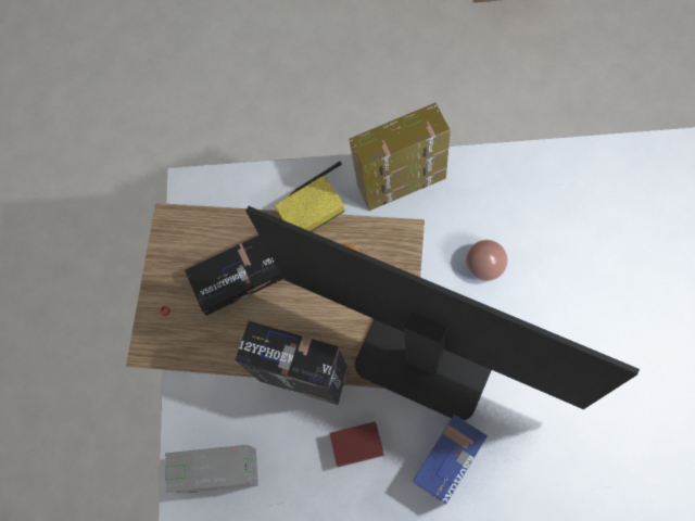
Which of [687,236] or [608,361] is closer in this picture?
[608,361]

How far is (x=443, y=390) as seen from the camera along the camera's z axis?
1.36 meters

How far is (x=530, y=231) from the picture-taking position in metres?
1.45

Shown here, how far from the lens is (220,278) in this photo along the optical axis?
56.12 inches

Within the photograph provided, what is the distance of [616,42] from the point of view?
2.34m

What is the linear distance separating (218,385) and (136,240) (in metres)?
0.99

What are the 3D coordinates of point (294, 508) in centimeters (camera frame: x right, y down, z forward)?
(-8.8, 41.3, 133.3)

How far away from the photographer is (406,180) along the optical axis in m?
1.42

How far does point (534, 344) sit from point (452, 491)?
36.2 cm

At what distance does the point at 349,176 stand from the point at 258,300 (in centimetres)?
28.8

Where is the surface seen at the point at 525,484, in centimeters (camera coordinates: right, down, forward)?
(29.1, 36.8, 131.4)

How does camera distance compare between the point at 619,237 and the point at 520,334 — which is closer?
the point at 520,334

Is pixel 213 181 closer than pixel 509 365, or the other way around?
pixel 509 365

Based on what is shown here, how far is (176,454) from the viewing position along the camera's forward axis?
4.259 ft

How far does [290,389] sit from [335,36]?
139.4 cm

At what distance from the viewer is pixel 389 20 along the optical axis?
242.8 cm

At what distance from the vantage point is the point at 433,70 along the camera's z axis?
2.36 m
